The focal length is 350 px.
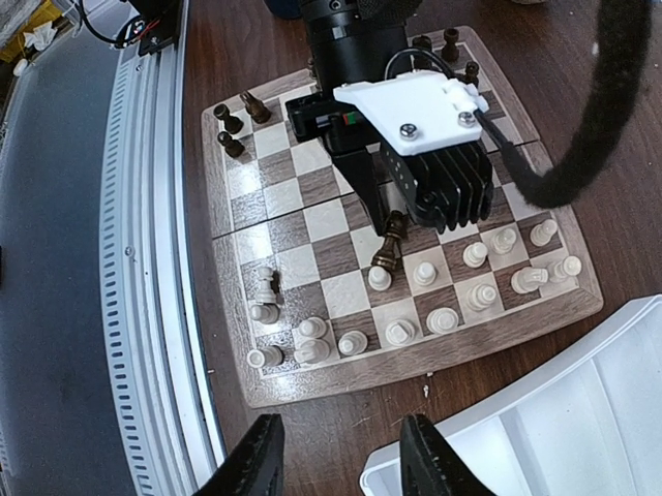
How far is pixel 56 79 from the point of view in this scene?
1.561 feet

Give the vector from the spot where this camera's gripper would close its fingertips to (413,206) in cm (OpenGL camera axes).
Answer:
(2.6, 6.9, -3.3)

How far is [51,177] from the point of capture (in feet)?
1.31

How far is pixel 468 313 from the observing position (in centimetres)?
23.2

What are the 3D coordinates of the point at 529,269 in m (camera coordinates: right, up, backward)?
(0.126, -0.016, -0.206)

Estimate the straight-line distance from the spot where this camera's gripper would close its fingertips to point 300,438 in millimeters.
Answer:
198

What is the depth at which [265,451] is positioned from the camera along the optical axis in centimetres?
7.5

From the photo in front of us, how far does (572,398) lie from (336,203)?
0.812 feet

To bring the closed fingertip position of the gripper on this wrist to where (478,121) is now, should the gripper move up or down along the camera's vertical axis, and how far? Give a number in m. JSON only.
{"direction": "up", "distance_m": 0.104}

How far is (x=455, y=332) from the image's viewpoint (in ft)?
0.76

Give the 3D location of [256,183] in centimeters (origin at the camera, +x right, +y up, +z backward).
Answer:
(-6.8, 5.2, -28.8)

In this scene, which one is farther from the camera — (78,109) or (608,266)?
(78,109)

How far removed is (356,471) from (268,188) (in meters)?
0.24

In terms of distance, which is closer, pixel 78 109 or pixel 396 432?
pixel 396 432

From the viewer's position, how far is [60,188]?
15.16 inches

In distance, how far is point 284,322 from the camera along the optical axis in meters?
0.26

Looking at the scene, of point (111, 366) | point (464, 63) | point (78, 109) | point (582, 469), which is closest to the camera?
point (582, 469)

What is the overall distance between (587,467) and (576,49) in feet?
1.36

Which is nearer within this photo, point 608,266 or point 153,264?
point 608,266

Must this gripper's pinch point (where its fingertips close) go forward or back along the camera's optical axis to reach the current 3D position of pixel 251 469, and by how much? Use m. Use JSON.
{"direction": "back", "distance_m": 0.027}

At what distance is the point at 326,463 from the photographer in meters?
0.25

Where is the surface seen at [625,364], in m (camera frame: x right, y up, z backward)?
(0.239, -0.099, -0.211)

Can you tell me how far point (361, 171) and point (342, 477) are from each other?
0.24m

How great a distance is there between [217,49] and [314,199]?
10.69 inches

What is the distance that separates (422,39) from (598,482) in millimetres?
402

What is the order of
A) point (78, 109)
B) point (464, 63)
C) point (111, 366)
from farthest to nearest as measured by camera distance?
point (78, 109) > point (111, 366) > point (464, 63)

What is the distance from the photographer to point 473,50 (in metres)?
0.28
